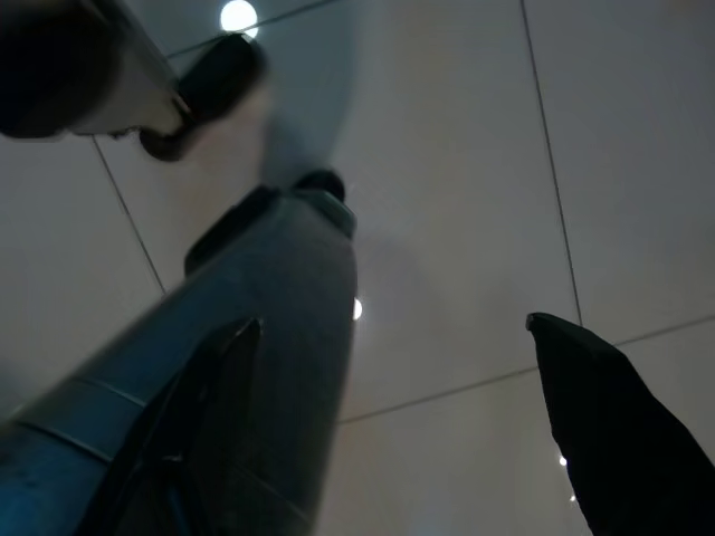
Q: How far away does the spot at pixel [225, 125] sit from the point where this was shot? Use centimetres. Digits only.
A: 56.8
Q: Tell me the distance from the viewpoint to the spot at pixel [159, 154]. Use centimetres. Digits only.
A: 56.9
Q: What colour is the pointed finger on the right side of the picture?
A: Black
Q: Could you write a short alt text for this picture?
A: A dim view past dark gripper fingers to a pale tiled surface with thin dark lines.
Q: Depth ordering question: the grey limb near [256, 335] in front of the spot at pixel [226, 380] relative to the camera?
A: No.
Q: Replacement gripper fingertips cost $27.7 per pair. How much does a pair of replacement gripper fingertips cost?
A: A pair of replacement gripper fingertips costs $27.7.
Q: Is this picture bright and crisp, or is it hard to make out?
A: It is dim and rather blurry, with a few bright spots of reflected light.
